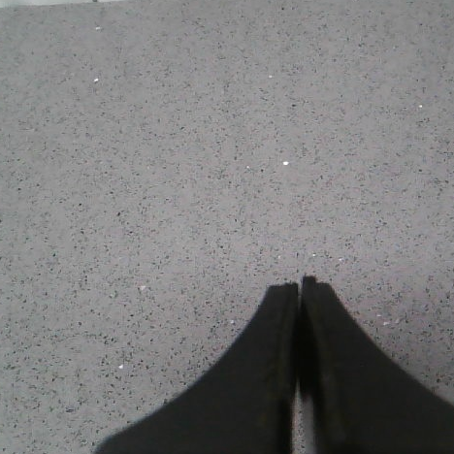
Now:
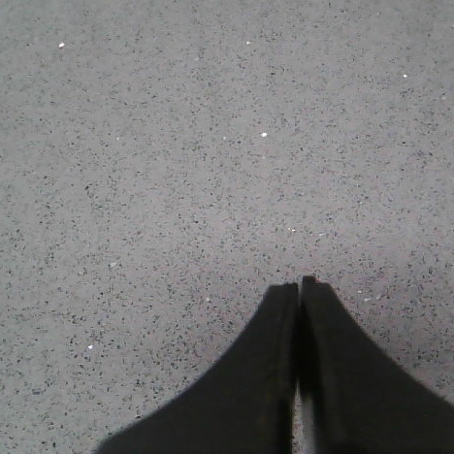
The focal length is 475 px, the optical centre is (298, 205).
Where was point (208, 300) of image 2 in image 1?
[232, 322]
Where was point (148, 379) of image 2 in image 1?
hidden
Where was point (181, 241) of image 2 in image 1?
[207, 265]
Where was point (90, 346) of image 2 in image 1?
[121, 366]
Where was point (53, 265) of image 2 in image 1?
[87, 288]
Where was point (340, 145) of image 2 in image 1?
[359, 172]
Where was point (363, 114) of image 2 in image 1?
[380, 143]
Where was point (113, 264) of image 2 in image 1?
[142, 287]
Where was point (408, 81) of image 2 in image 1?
[424, 111]
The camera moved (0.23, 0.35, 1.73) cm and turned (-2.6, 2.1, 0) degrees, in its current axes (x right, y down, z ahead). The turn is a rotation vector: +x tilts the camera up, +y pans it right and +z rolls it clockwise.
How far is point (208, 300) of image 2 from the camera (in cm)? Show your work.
Match in image 1: (232, 322)
Lens distortion: small
Without the rotation = (232, 322) rotated by (2.6, -2.1, 0) degrees = (215, 300)
Shift in x = 215 − 208 = 7 px, too small to triangulate
Depth by eye ≈ 36.7 cm
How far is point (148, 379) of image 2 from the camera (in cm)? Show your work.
Match in image 1: hidden, so can't triangulate
Depth by eye ≈ 34.6 cm
